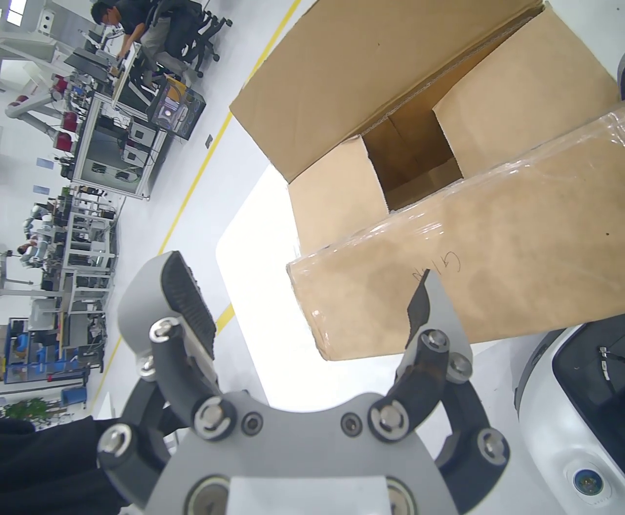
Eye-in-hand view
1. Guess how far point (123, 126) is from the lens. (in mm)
2913mm
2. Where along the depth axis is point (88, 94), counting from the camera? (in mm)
2285mm
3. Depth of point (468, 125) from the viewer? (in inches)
8.2in
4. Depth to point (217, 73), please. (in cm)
235.0cm
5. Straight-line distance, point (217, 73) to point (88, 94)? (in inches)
55.8in
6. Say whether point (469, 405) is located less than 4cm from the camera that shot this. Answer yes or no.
no
